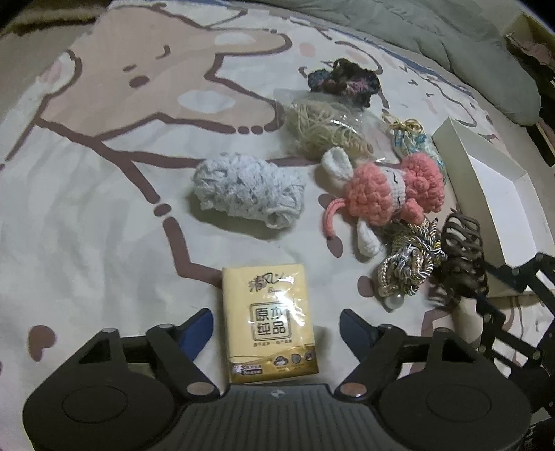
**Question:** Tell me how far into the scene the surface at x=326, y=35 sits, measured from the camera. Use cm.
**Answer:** About 35.1 cm.

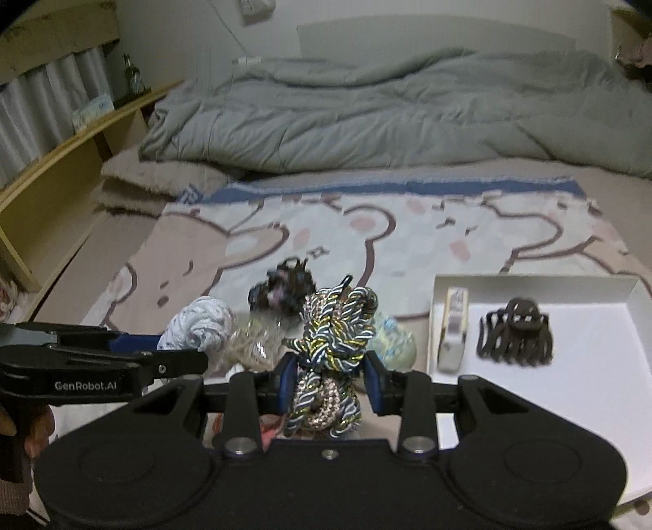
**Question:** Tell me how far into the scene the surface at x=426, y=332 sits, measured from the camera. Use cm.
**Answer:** About 34.5 cm.

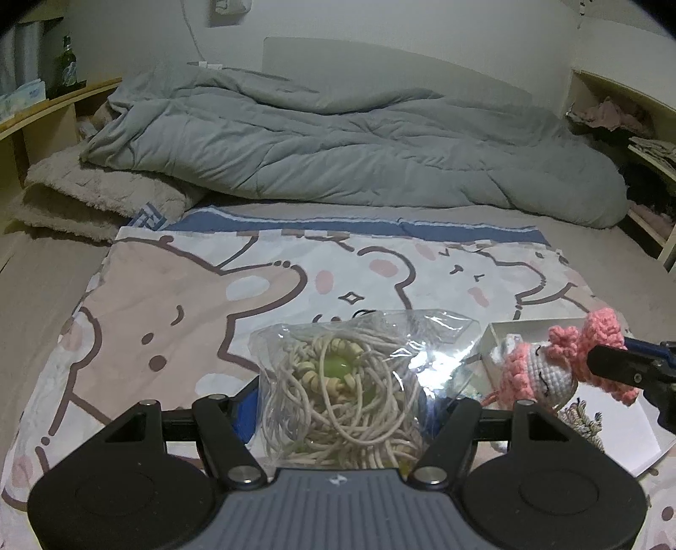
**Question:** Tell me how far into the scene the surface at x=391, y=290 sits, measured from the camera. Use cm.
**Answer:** About 47.4 cm.

